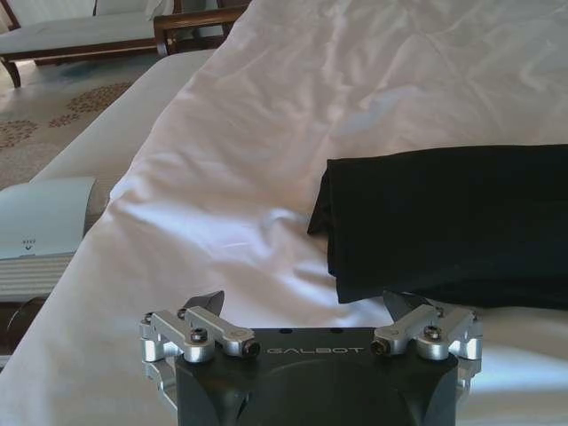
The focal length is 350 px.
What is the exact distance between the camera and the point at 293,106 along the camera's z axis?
1.749 feet

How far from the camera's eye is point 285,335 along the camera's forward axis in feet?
0.441

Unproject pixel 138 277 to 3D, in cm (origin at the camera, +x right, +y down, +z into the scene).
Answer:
(-11.5, 4.7, 27.4)

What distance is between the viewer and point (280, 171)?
1.348 feet

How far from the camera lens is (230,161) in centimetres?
40.6

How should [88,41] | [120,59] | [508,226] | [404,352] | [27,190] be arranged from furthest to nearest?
[120,59], [88,41], [27,190], [508,226], [404,352]

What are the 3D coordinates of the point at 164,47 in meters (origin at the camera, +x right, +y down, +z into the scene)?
(-0.556, -0.778, 1.592)

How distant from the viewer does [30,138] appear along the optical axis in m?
2.107

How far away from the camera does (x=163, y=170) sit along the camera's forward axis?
369mm

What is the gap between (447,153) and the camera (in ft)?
1.119

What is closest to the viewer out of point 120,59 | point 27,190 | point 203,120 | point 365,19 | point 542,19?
point 203,120

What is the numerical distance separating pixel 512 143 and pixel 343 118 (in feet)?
0.662

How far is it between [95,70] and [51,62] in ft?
2.016

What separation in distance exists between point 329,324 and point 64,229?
53.8cm

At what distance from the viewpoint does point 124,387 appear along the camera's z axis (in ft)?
0.679

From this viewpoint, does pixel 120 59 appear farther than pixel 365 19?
Yes

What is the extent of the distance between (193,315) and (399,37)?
30.09 inches

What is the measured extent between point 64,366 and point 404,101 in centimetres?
47.9

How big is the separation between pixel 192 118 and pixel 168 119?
0.035 m

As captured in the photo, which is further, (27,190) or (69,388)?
(27,190)

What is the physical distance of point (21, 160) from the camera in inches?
74.39

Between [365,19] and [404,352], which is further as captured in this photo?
[365,19]

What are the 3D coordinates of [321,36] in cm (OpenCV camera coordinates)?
(8.2, -42.0, 81.1)
